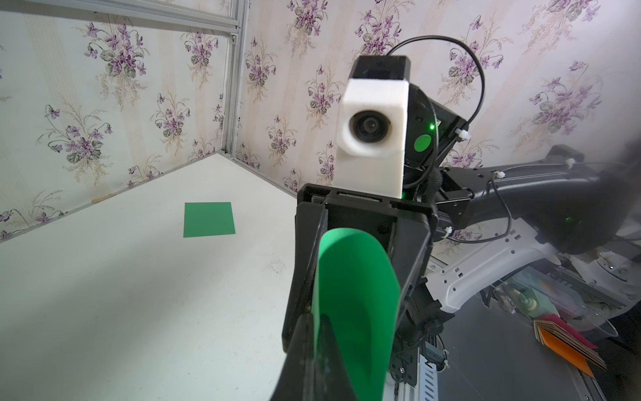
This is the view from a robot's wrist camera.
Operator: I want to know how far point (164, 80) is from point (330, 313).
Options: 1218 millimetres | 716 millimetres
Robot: 716 millimetres
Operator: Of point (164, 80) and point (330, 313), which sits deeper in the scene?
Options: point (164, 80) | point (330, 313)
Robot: point (164, 80)
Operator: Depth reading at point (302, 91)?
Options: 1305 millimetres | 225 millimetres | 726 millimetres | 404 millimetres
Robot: 726 millimetres
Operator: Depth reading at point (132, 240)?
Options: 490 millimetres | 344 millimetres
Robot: 490 millimetres
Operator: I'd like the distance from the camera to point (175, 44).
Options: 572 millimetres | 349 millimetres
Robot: 572 millimetres
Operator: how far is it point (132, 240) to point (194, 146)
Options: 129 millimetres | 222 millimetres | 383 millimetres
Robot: 383 millimetres
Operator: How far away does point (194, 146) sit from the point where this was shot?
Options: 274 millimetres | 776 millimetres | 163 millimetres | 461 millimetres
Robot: 776 millimetres
